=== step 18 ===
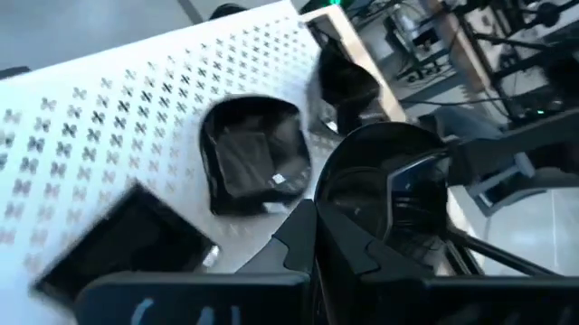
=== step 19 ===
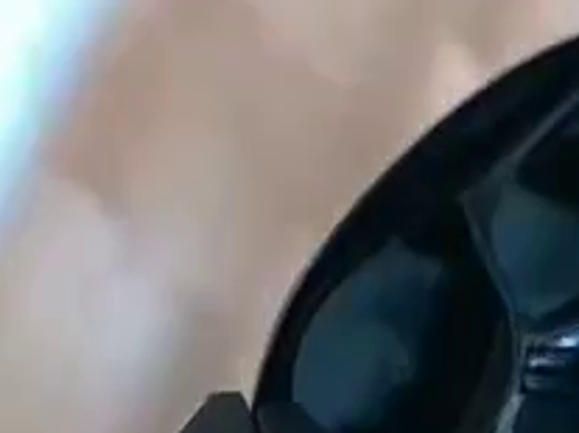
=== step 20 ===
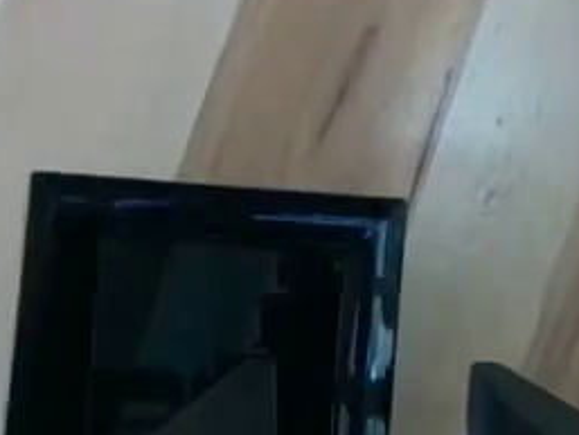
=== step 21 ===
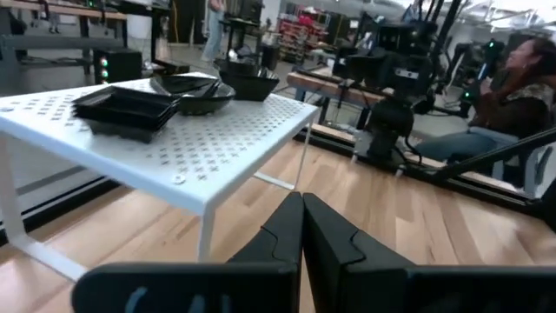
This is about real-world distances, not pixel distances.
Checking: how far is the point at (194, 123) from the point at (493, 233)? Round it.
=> About 22 inches.
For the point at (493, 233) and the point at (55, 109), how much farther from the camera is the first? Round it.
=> About 10 inches.
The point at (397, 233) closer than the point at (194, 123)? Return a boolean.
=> False
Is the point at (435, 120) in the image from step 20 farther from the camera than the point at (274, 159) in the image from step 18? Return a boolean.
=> False
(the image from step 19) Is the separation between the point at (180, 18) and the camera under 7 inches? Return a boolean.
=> False
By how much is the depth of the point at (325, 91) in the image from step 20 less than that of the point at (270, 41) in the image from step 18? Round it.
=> 4 inches.
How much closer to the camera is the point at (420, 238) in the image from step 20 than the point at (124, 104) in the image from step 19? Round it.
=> 11 inches.
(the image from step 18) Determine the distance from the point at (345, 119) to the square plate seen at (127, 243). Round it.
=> About 7 inches.
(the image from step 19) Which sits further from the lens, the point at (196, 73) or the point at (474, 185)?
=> The point at (196, 73).
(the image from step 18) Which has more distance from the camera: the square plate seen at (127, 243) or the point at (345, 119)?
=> The point at (345, 119).
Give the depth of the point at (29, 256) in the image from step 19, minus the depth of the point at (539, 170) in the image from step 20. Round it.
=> 9 inches.
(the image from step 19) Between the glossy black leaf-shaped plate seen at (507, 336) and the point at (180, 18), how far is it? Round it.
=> About 13 inches.
